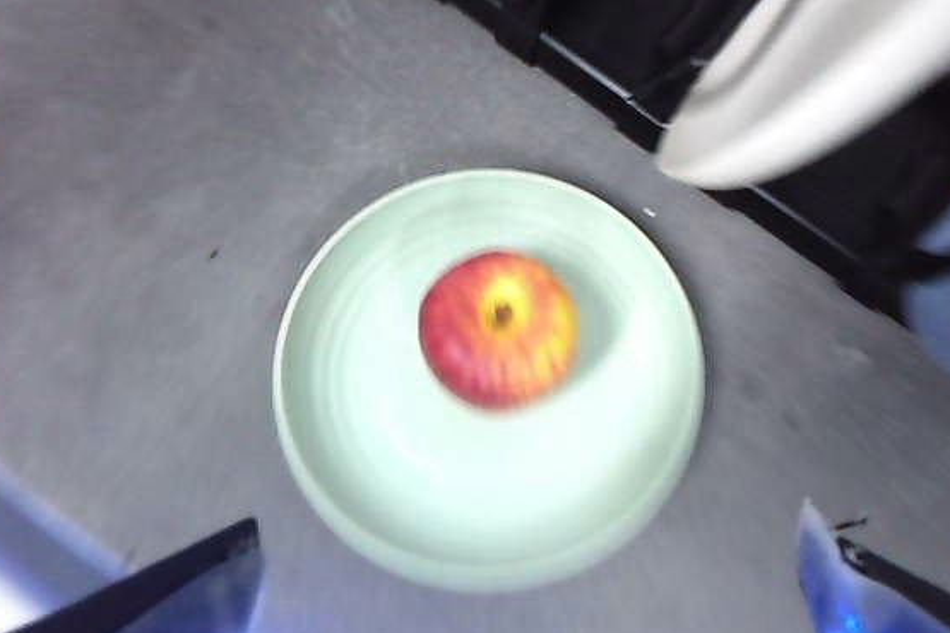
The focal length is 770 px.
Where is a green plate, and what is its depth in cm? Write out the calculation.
Position in the image: (463, 496)
Endpoints: (274, 379), (704, 379)
Size in pixels = 704 - 274 = 430 px
True size ~ 20.0 cm
Distance from the camera = focal length * true size / size in pixels = 770 * 20.0 / 430 = 35.8 cm
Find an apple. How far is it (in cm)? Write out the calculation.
Position in the image: (497, 317)
Endpoints: (464, 261), (534, 400)
Size in pixels = sqrt((534 - 464)**2 + (400 - 261)**2) = 156 px
True size ~ 6.6 cm
Distance from the camera = focal length * true size / size in pixels = 770 * 6.6 / 156 = 32.6 cm
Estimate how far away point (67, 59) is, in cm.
40.2
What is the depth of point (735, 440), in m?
0.384
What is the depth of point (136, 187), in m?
0.395
